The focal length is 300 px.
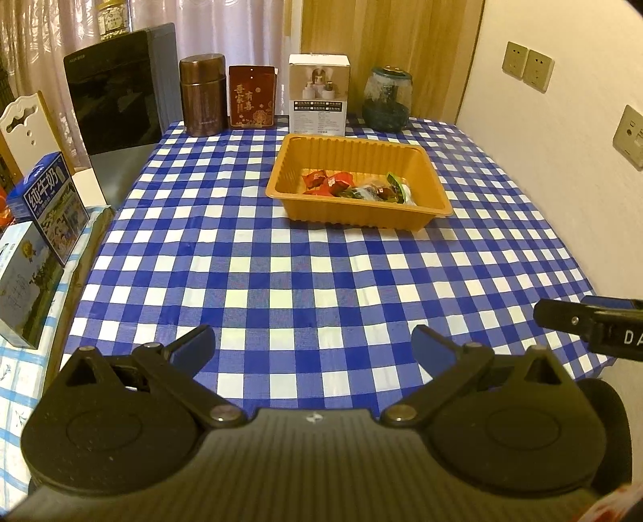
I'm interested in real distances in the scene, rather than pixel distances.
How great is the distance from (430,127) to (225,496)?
922mm

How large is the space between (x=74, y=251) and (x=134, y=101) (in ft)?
1.657

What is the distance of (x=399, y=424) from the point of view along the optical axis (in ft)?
0.185

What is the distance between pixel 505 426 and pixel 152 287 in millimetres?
402

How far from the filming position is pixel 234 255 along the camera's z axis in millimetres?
407

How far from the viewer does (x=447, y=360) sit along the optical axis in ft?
0.313

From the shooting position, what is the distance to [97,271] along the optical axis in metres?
0.361

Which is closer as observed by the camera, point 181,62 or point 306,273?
point 306,273

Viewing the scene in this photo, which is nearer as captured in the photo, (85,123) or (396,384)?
(396,384)

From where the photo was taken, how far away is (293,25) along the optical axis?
0.802 meters

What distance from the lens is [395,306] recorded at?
36.6cm

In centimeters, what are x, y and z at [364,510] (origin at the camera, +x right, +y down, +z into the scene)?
(0.8, 4.1, 3.4)

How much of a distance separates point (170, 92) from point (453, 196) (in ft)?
2.954

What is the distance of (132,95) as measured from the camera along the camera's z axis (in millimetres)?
689

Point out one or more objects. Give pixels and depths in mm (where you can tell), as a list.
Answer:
- glass jar (388, 98)
- black appliance (109, 100): 676 mm
- red box (252, 96): 622 mm
- orange plastic tray (418, 220): 436 mm
- white carton (320, 94): 604 mm
- brown canister (202, 94): 581 mm

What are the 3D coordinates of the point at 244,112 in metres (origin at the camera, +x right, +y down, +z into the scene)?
(-0.165, -0.342, 0.649)

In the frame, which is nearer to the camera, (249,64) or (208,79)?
(208,79)

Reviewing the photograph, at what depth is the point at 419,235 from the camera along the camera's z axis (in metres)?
0.460
